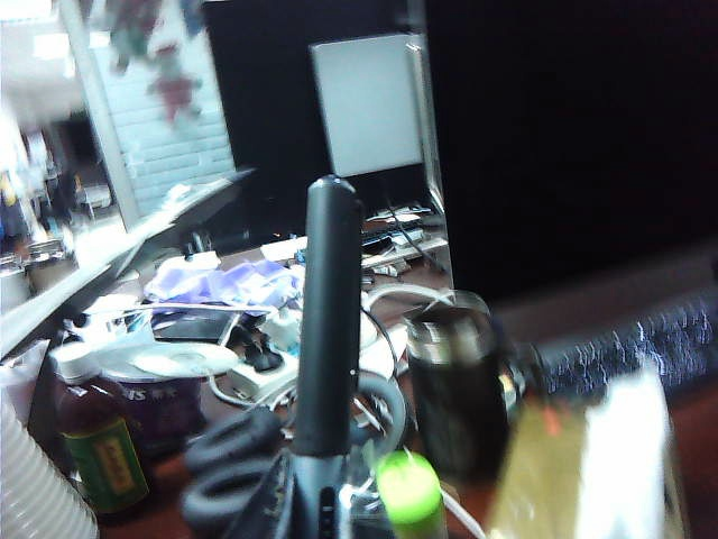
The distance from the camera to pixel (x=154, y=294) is 96.7 cm.
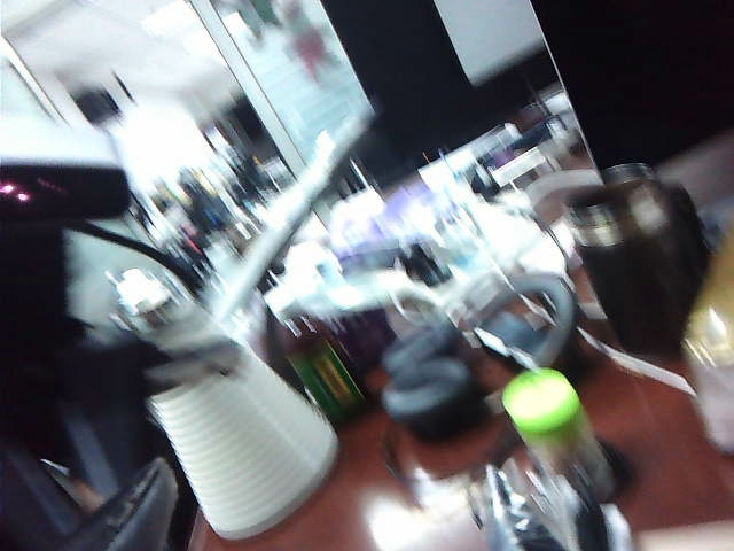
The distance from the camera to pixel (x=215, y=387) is 53.4 cm.
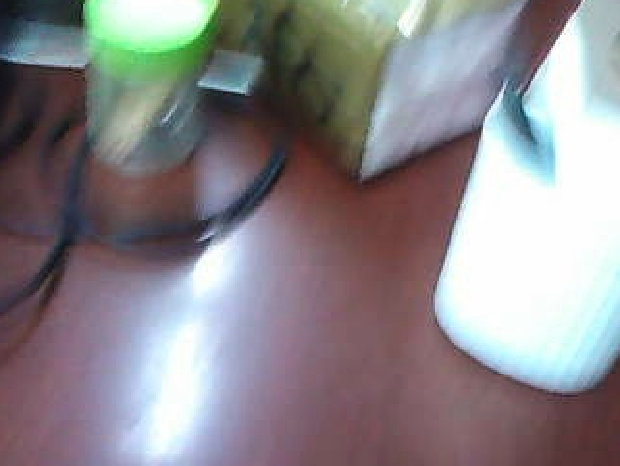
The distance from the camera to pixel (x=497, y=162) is 31.1 cm.
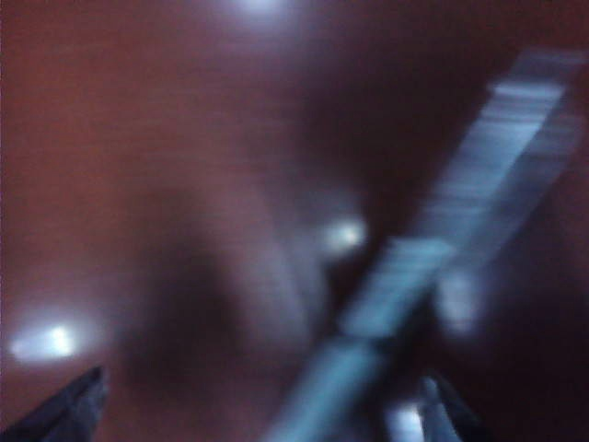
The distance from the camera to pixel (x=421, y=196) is 10.7 cm.
